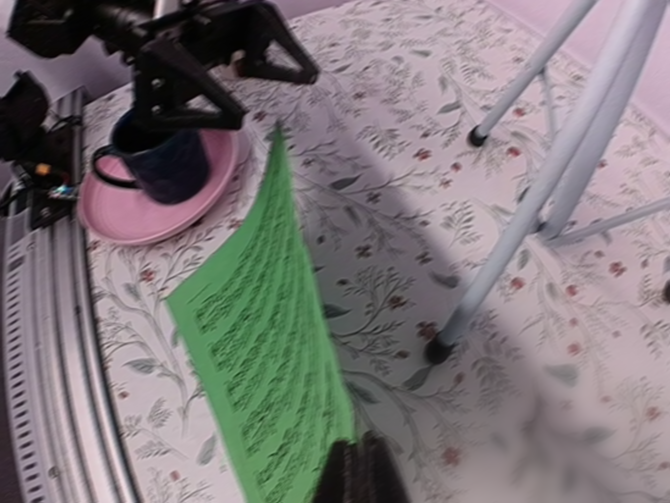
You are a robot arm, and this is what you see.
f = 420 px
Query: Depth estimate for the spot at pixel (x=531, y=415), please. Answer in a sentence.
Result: The depth is 28.2 cm.
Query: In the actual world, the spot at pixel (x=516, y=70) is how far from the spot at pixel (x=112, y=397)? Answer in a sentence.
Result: It's about 62.2 cm.
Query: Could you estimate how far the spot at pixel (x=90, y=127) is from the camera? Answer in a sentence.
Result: It's roughly 54.0 cm from the lens.
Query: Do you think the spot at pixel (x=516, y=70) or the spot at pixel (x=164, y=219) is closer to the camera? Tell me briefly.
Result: The spot at pixel (x=164, y=219).
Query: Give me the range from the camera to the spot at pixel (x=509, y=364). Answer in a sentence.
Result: I'd estimate 30.7 cm.
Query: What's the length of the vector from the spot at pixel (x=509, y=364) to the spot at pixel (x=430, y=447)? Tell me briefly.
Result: About 9.2 cm apart.
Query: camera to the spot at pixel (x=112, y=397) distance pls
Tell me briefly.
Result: Approximately 32.4 cm.
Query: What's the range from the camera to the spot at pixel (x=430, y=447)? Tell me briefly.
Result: 28.2 cm from the camera.
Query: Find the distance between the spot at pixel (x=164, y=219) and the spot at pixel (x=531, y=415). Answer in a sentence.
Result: They're about 39.4 cm apart.
